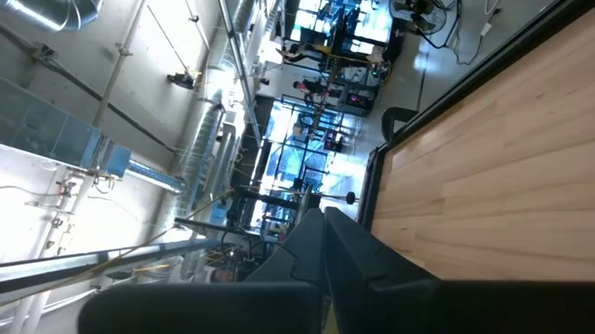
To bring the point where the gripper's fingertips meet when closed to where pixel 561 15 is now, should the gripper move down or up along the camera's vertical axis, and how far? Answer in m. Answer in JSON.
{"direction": "up", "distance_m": 0.170}

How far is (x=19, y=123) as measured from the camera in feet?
5.292

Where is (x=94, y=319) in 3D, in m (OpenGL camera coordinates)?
(-0.024, -0.018, -0.036)

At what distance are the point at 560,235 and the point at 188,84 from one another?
158.13 inches

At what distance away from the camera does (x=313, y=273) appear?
0.062 m

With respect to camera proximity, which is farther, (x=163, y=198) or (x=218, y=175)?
(x=218, y=175)

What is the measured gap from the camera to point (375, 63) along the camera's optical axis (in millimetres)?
4270

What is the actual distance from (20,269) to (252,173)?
3.393 metres

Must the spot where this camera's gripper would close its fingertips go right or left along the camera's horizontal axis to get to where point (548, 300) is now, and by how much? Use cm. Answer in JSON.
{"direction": "right", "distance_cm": 1.9}

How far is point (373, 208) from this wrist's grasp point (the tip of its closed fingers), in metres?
0.701

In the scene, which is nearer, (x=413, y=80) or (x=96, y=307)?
(x=96, y=307)

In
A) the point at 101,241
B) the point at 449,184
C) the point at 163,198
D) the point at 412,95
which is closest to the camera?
the point at 449,184

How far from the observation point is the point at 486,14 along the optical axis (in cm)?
212.7

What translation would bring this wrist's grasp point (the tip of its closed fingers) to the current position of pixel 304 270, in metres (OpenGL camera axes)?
(-0.009, -0.002, 0.047)

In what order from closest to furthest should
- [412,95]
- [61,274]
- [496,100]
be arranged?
1. [496,100]
2. [61,274]
3. [412,95]

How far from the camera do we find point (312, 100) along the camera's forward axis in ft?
16.125

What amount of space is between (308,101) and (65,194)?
11.557 ft

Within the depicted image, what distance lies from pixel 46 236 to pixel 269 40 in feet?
13.664

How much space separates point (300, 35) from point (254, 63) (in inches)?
39.59

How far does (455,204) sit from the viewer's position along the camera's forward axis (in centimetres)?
41.4

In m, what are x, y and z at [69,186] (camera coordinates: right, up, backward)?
(-1.774, -0.131, -2.351)

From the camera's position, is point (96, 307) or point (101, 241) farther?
point (101, 241)

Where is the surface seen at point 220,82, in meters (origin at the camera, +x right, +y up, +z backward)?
(-1.058, 1.247, -4.300)

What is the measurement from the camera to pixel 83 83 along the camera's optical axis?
2407mm

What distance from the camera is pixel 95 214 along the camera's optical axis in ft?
9.160

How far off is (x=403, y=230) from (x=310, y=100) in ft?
14.898

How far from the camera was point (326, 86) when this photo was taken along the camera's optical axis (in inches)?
185.30
